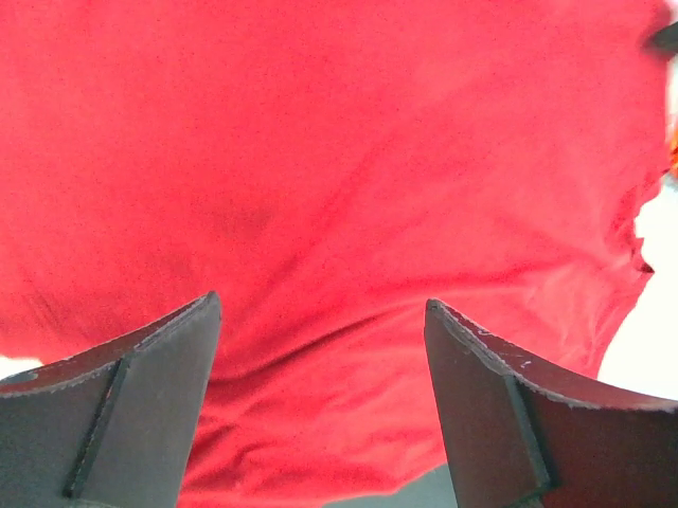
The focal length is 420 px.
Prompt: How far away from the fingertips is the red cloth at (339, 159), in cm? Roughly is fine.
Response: Roughly 15 cm.

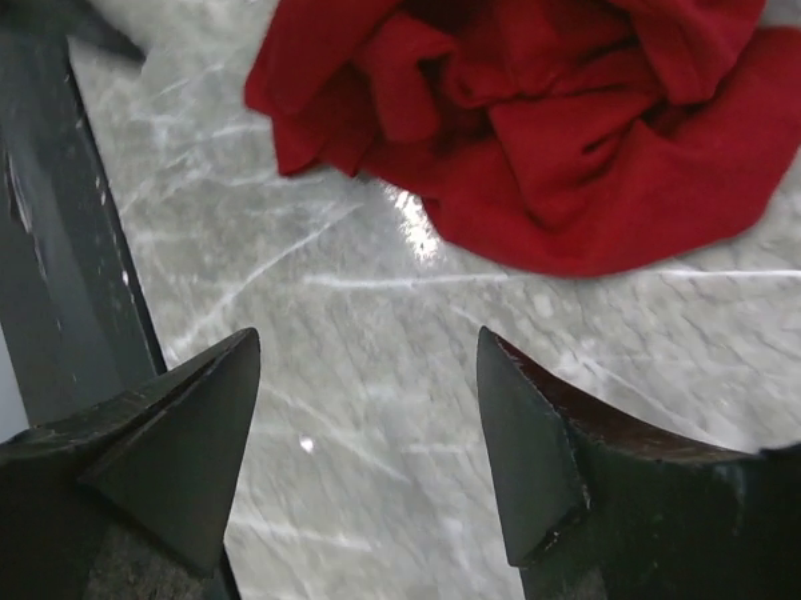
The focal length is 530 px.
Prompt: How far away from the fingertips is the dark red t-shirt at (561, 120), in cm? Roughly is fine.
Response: Roughly 11 cm.

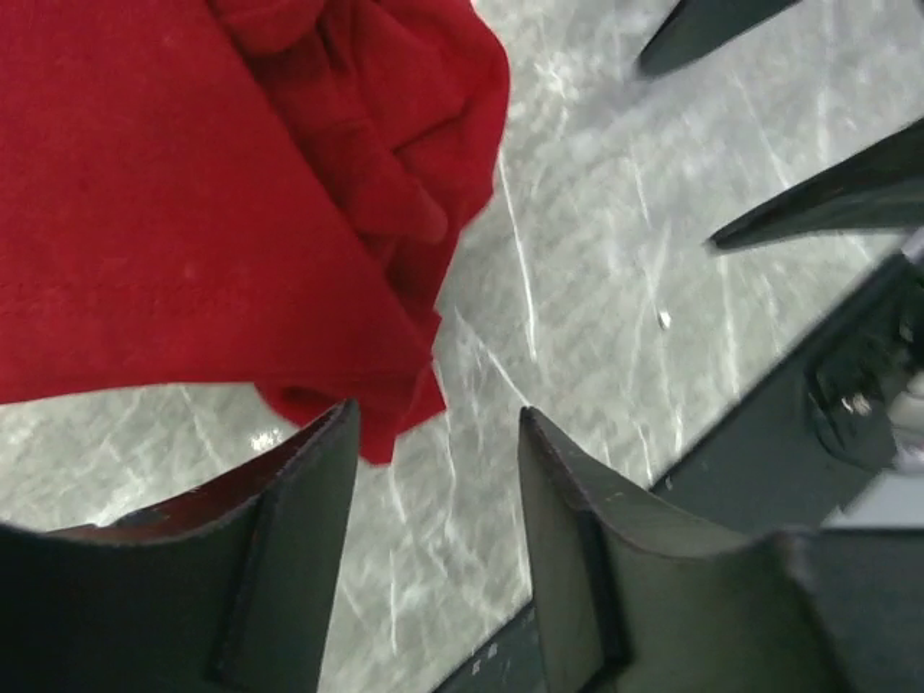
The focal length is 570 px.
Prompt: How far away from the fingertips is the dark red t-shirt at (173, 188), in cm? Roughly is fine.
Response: Roughly 9 cm.

